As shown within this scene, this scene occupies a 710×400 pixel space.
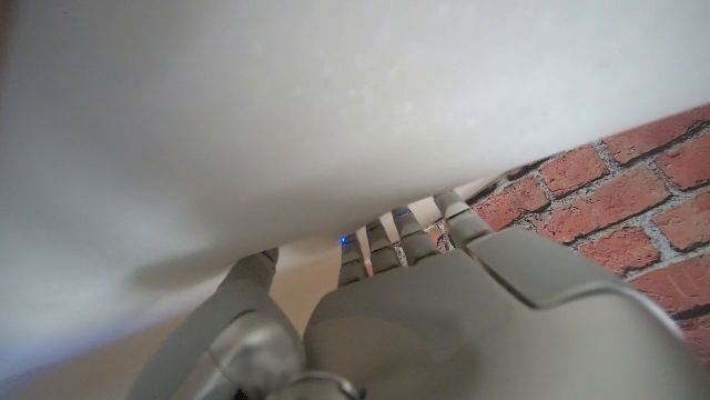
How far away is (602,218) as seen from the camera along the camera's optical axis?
40.6 centimetres

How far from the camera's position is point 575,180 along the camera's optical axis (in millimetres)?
402

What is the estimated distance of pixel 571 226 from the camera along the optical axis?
1.376 feet

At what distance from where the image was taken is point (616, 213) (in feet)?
1.315

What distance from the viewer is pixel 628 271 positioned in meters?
0.384

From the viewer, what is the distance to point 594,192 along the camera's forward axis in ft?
1.363

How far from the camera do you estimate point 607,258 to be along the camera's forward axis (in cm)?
39.7

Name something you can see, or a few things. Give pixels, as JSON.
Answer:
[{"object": "foam", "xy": [279, 111]}]

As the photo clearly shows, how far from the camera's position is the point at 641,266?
378 millimetres

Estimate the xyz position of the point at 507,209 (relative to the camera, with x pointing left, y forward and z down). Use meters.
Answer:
(-0.267, 0.416, 0.005)
